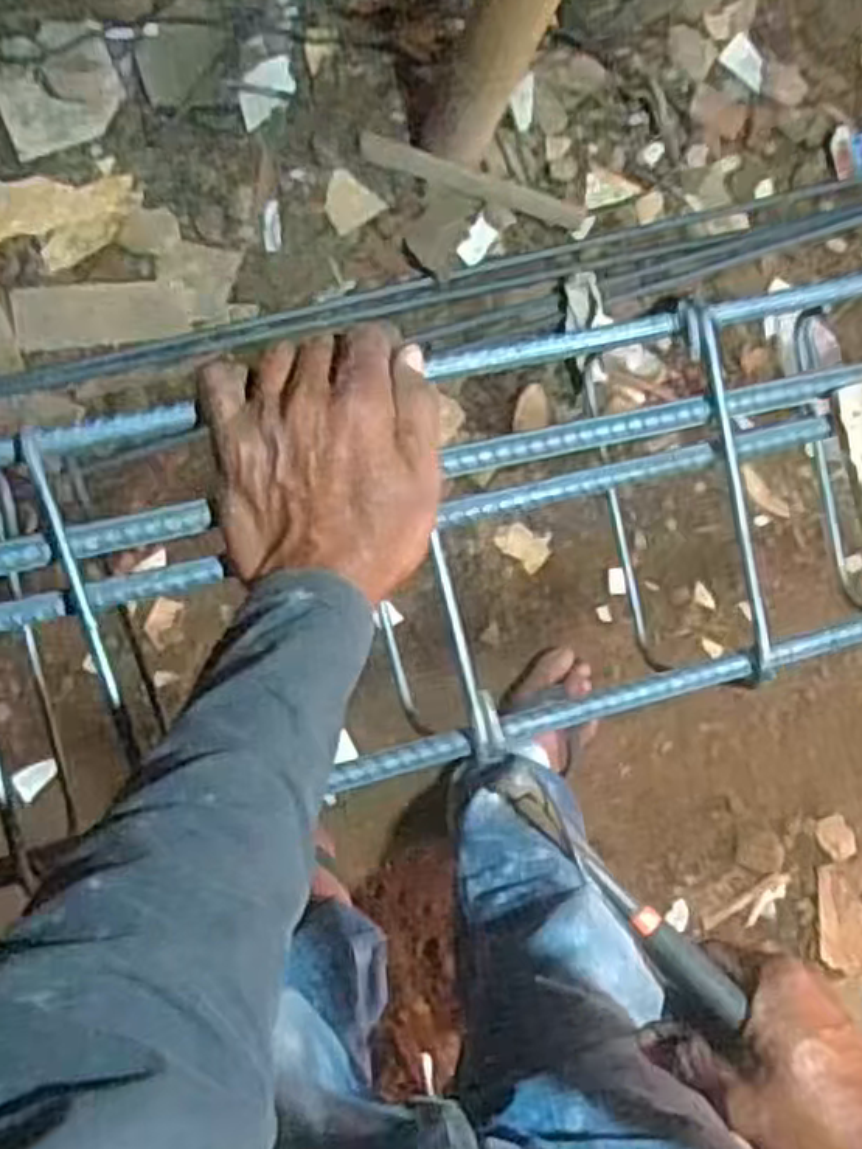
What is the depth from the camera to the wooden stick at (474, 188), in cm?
131.3
